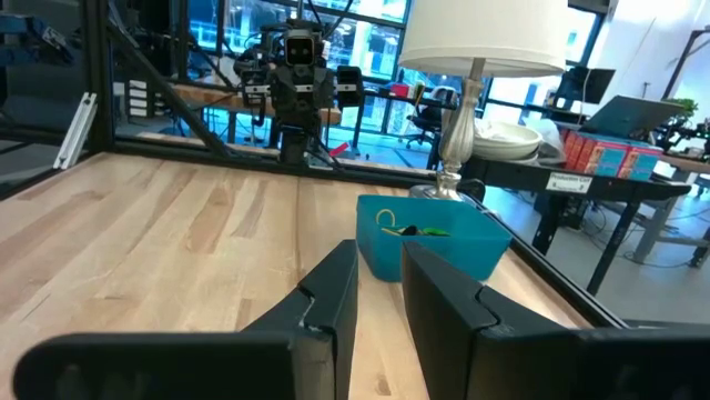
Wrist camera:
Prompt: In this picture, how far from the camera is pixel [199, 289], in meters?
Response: 0.363 m

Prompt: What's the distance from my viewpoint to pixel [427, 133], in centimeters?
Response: 488.2 cm

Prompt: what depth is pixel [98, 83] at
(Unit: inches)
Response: 25.0 in

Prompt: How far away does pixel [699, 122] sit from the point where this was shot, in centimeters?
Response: 296.2 cm

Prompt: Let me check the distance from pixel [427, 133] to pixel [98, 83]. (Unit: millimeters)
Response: 4540 mm

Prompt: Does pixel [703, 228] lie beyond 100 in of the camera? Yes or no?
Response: yes

